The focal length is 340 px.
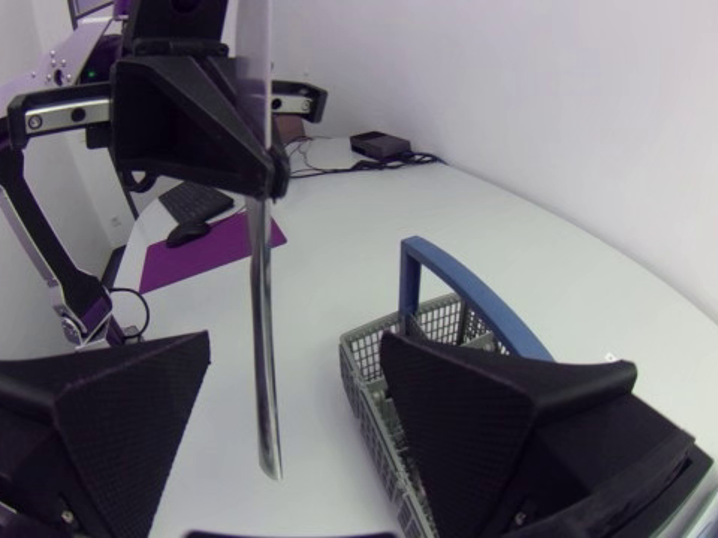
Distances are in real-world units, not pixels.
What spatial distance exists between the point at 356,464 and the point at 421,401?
0.958ft

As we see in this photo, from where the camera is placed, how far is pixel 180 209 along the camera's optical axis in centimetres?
95.4

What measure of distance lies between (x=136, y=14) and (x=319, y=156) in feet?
3.97

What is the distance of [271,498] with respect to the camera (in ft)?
0.95

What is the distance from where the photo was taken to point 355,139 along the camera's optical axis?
3.897ft

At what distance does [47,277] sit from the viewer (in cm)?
31.3

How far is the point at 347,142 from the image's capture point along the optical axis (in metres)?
1.36

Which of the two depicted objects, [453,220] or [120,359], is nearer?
[120,359]

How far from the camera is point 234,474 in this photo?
31.2 cm

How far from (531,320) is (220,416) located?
0.45m

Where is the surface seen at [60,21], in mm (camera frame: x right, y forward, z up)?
(-2237, 1315, 1979)

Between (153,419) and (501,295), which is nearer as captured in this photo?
(153,419)

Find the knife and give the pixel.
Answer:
[264,329]

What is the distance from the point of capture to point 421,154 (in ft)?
3.46

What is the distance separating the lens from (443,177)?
931 millimetres

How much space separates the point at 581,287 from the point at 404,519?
46.2 cm

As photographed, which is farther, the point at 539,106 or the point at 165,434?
the point at 539,106

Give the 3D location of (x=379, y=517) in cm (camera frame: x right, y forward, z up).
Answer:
(3.2, 26.7, -24.2)
